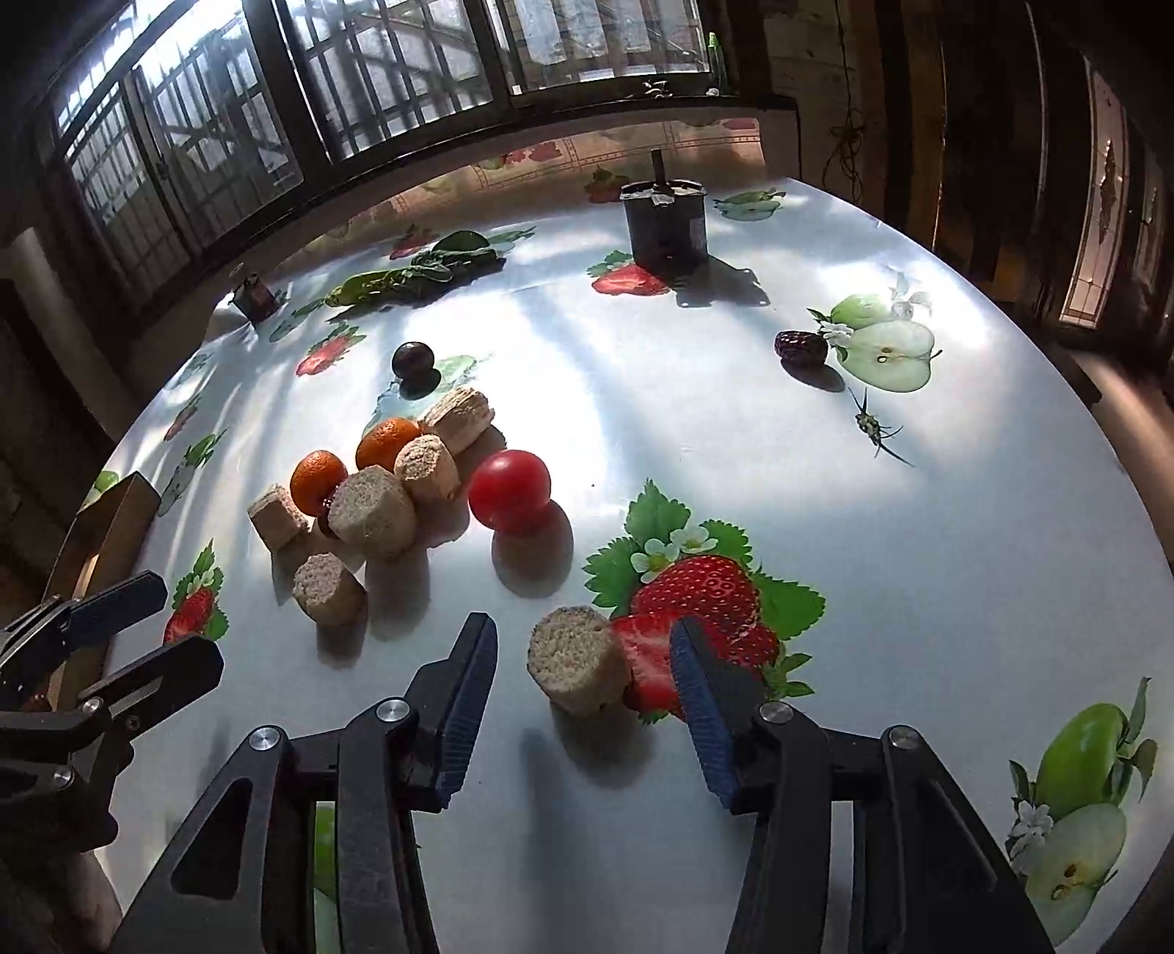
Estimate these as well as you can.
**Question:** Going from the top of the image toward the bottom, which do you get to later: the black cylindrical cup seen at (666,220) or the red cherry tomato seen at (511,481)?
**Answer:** the red cherry tomato

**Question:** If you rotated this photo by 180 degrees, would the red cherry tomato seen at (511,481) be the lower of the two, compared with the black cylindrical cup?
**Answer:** no

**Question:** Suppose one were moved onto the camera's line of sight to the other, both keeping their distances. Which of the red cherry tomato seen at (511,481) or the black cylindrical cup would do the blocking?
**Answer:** the red cherry tomato

